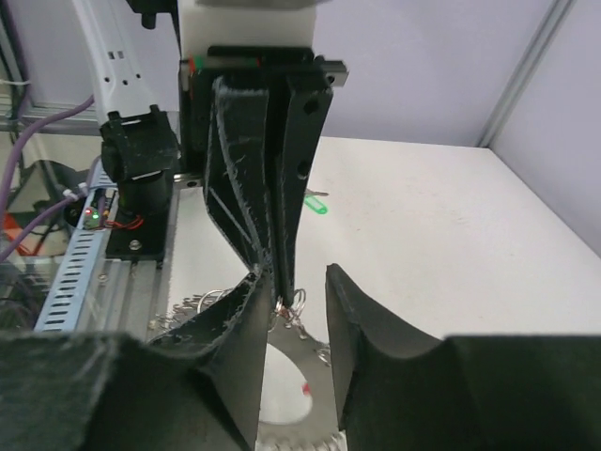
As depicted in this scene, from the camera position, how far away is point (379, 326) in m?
0.08

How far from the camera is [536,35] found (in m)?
0.77

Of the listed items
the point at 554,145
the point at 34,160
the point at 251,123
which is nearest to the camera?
the point at 251,123

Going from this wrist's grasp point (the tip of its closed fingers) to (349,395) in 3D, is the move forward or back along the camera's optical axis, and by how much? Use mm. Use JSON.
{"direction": "back", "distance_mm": 66}

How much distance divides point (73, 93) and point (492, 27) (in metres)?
0.85

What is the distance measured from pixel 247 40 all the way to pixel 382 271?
40.6 centimetres

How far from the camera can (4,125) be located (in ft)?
2.11

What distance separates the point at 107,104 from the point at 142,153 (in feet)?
0.20

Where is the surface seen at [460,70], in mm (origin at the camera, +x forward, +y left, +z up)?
(797, -349, 346)

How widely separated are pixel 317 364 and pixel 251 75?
0.514 ft

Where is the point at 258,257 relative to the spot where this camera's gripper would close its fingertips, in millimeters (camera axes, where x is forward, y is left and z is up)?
(43, 21, 2)

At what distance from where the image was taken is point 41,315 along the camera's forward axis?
0.39m

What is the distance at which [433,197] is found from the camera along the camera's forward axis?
2.205 feet

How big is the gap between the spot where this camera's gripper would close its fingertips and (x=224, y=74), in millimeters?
87

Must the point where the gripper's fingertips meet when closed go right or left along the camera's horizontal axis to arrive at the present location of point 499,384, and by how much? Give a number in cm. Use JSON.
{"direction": "right", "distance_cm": 1.9}

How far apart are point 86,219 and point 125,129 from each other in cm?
16.1

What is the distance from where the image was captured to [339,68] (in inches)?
7.08

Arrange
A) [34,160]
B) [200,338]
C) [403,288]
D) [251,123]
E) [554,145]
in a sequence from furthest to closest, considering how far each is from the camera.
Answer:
1. [554,145]
2. [34,160]
3. [403,288]
4. [251,123]
5. [200,338]

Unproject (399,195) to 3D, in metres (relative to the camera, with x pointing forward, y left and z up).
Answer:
(0.659, -0.176, 0.058)

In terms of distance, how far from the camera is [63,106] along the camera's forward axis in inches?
27.30

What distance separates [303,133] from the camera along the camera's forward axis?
0.568 feet

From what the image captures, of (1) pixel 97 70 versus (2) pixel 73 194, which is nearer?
(1) pixel 97 70

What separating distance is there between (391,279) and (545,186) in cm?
48.7

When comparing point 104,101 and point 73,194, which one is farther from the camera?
point 73,194

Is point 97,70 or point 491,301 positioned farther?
point 491,301

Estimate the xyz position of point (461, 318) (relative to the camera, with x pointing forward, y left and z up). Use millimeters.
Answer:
(473, -208, -117)

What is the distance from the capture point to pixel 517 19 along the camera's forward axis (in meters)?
0.74
